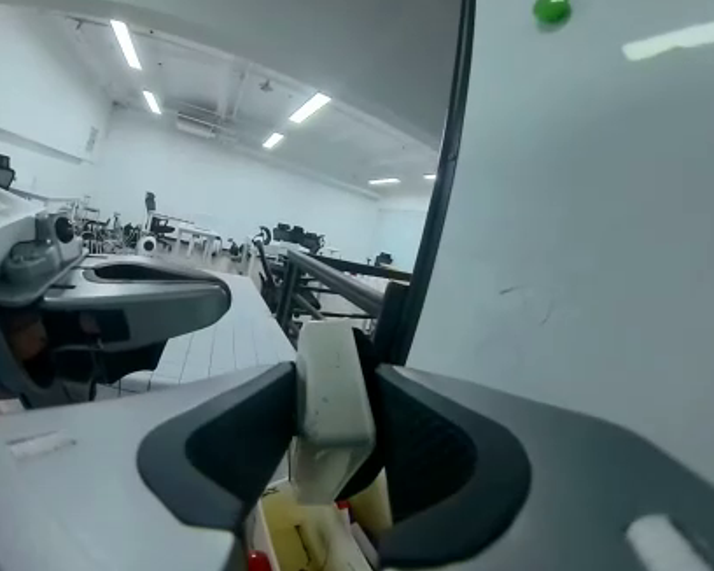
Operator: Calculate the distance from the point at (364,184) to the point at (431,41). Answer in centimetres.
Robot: Looks like 361.1 centimetres.
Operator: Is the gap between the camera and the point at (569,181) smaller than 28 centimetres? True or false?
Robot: True
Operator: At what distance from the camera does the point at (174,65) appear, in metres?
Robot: About 2.701 metres from the camera.
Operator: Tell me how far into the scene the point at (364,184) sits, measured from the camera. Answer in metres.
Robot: Its depth is about 5.078 metres.
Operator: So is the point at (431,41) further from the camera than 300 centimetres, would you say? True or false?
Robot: False
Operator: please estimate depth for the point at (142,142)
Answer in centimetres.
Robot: It's 395.3 centimetres away.
